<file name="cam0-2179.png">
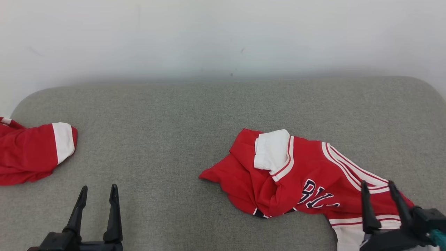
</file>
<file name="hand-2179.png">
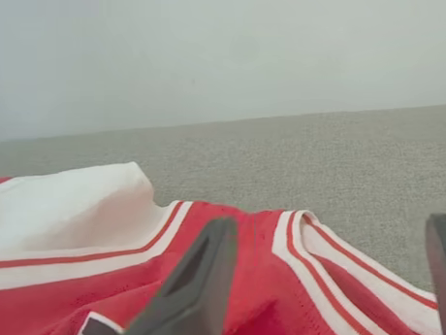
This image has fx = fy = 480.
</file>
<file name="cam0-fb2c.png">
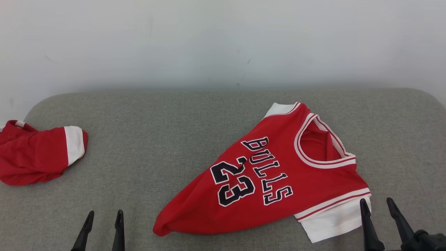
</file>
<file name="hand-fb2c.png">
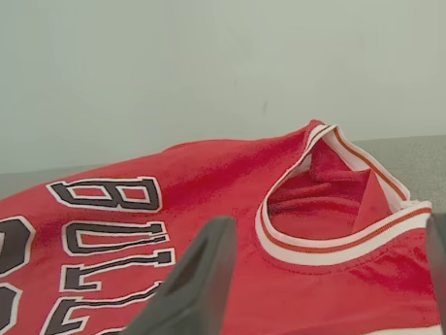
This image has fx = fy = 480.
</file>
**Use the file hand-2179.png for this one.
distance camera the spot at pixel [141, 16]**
23.9 in.

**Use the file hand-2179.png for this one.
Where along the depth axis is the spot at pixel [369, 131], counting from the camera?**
The camera is 15.4 in from the spot at pixel [369, 131].

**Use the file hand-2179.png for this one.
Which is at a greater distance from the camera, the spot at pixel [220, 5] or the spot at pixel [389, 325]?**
Probably the spot at pixel [220, 5].

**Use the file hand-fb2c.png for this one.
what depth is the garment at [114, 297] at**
The garment at [114, 297] sits about 10.9 in away.

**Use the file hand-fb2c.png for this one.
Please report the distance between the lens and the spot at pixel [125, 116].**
Roughly 28.5 in.

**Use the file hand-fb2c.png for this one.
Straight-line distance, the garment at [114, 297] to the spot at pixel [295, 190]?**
The distance is about 5.6 in.

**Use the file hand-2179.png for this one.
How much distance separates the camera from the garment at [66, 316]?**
8.1 in from the camera.

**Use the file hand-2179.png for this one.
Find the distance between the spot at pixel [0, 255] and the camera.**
Its depth is about 9.2 in.

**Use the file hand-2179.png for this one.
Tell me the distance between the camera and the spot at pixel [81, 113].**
The depth is 26.7 in.

